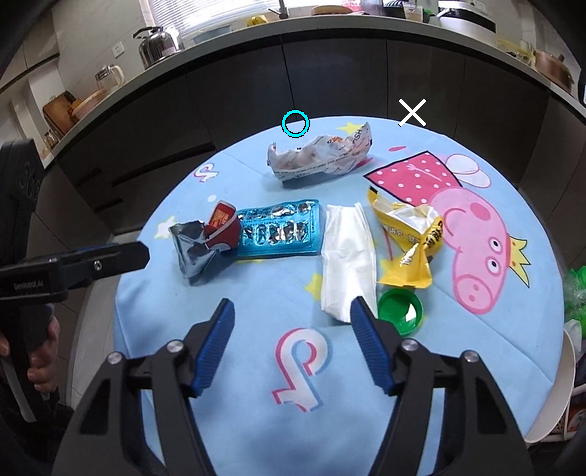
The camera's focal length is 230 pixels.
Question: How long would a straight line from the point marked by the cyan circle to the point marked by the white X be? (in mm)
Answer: 598 mm

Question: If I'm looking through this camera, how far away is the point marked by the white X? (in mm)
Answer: 663 mm

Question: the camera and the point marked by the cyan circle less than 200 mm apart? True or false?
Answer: false

